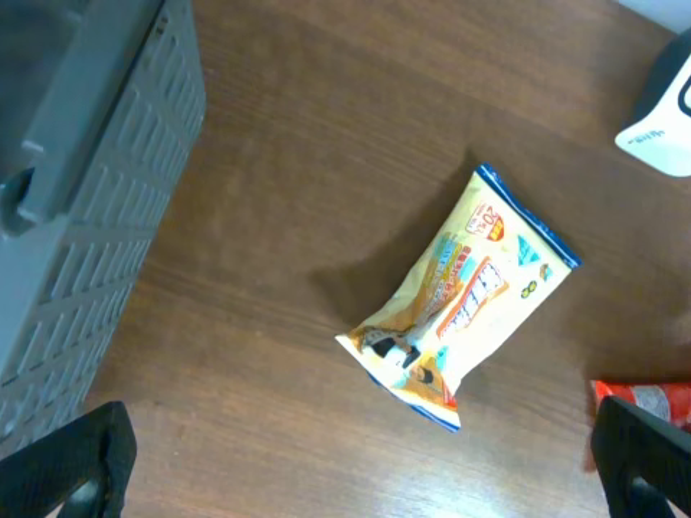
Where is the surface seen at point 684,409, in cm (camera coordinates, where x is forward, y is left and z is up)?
(43.2, -32.8, -14.6)

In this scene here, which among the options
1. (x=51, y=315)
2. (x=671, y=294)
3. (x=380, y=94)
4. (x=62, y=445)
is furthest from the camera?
(x=671, y=294)

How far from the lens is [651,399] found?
0.435m

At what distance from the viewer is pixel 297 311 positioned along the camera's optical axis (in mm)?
428

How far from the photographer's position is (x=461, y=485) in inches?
17.48

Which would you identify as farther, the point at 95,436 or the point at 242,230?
the point at 242,230

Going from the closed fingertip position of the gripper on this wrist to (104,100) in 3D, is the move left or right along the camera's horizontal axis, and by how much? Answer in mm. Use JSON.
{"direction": "left", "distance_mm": 76}

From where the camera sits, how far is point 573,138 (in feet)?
1.488

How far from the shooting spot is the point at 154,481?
1.364ft

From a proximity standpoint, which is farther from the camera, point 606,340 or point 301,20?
point 606,340

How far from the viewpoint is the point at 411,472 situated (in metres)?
0.439

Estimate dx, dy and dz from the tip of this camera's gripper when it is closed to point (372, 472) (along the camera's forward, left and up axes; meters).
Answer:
(0.340, -0.022, -0.166)

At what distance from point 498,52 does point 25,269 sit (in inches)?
17.15

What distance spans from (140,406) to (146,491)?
7.5 centimetres

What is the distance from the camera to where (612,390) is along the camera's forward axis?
446 mm

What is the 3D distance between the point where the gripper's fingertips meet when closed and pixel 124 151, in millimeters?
187

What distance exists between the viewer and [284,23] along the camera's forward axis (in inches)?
16.76

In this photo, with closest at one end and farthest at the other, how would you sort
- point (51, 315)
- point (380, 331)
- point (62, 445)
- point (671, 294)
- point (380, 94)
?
point (62, 445) < point (51, 315) < point (380, 331) < point (380, 94) < point (671, 294)

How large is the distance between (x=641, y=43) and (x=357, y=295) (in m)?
0.387

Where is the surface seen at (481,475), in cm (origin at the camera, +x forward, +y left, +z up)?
(44.6, -13.3, -21.1)

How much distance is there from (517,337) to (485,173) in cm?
16.2

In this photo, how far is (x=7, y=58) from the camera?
1.230 ft

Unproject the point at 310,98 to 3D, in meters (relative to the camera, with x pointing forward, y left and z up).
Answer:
(0.428, 0.032, 0.146)

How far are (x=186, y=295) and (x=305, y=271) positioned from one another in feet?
0.350

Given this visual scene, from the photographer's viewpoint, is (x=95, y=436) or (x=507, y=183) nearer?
(x=95, y=436)

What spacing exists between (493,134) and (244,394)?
337 mm

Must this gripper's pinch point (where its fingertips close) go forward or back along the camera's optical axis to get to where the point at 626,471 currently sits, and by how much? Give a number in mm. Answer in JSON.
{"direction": "back", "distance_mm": 17}
